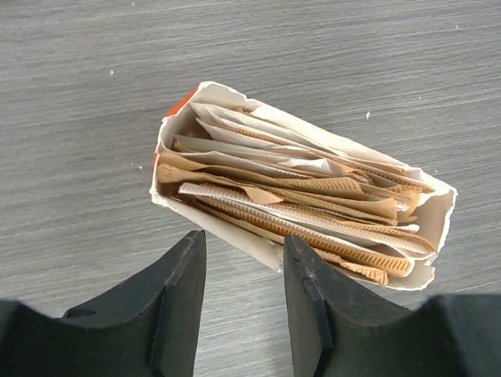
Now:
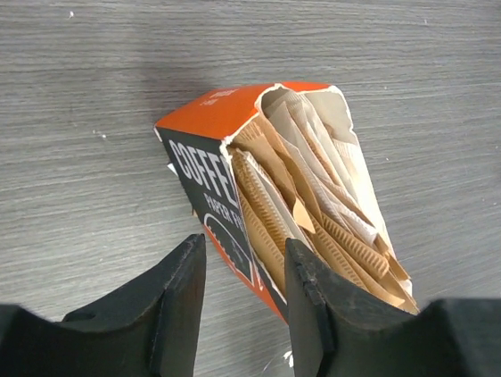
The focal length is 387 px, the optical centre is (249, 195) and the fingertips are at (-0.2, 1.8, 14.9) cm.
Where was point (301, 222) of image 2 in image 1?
[263, 200]
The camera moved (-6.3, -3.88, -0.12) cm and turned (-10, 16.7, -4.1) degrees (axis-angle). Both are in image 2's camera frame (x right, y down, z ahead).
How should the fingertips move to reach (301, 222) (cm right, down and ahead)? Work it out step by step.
Match in image 1: (263, 200)
Lens distortion: small
With the camera's turn undone = (263, 200) rotated by (10, -16.7, 4.1) degrees = (149, 127)
Disparity in x = 149 − 301 = -152 px
Pixels from centre = 149 − 249 = -100 px
Depth = (focal length × move right − pixels from centre × move ahead) / disparity = (387 × (-6.3) − (-100) × (-0.12)) / (-152) = (-2438.1 − 12) / (-152) = -2450.1 / (-152) = 16.1 cm
Right of the camera = (x − centre x) × depth / focal length = (301 − 249) × 16.1 / 387 = 2.2 cm
Down from the camera = (y − centre y) × depth / focal length = (222 − 195) × 16.1 / 387 = 1.1 cm
From the fingertips = (right, down, depth) − fingertips = (2.2, 1.1, 16.1) − (-0.2, 1.8, 14.9) = (2.4, -0.7, 1.2) cm
Between the fingers? maybe
